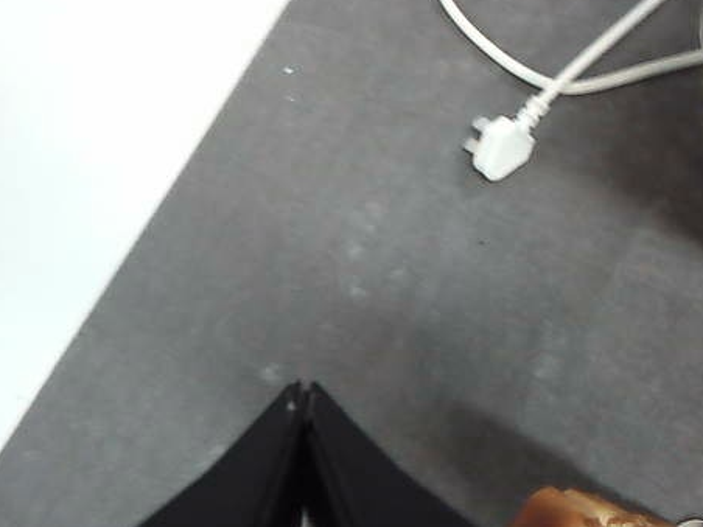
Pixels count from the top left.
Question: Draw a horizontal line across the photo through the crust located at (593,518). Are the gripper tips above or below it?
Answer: Above

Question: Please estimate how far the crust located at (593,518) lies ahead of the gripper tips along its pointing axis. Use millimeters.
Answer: 102 millimeters

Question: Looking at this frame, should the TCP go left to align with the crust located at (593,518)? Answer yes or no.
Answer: No

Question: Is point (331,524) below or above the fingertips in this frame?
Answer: Below

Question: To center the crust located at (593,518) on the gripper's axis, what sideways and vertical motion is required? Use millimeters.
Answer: Right by 103 millimeters, down by 104 millimeters

